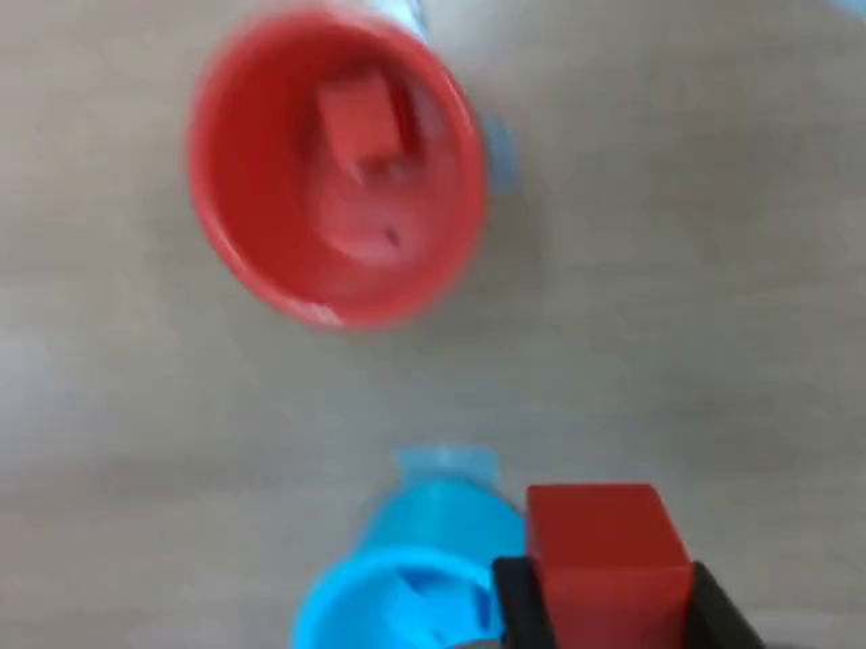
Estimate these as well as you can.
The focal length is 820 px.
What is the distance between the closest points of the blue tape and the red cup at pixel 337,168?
8.2 centimeters
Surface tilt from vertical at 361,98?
87 degrees
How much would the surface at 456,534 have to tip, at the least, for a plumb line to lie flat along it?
9 degrees
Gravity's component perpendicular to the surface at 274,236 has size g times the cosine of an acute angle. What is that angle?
89 degrees
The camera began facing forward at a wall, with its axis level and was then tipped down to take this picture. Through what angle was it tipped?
71 degrees
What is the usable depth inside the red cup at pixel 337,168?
7.0 centimeters
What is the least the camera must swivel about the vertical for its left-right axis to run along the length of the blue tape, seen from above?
0 degrees
